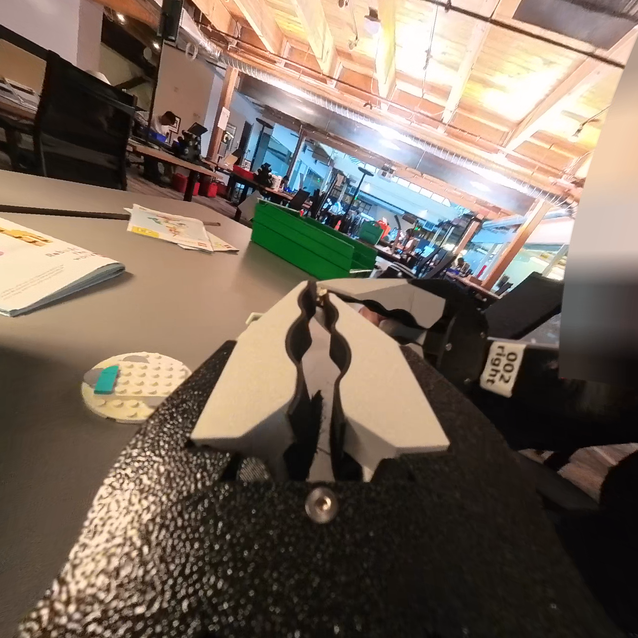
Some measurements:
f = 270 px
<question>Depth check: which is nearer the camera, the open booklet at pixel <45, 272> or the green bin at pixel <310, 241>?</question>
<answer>The open booklet.</answer>
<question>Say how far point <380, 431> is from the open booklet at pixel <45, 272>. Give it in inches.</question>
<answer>About 11.8 inches.</answer>
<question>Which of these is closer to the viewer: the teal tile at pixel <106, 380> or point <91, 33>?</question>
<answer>The teal tile at pixel <106, 380>.</answer>
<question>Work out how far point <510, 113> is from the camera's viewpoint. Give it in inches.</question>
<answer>About 172.7 inches.</answer>
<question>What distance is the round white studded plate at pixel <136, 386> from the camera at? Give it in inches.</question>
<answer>About 6.7 inches.</answer>
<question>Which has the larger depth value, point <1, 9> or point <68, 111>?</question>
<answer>Point <1, 9>.</answer>
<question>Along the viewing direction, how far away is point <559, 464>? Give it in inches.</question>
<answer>About 27.3 inches.</answer>
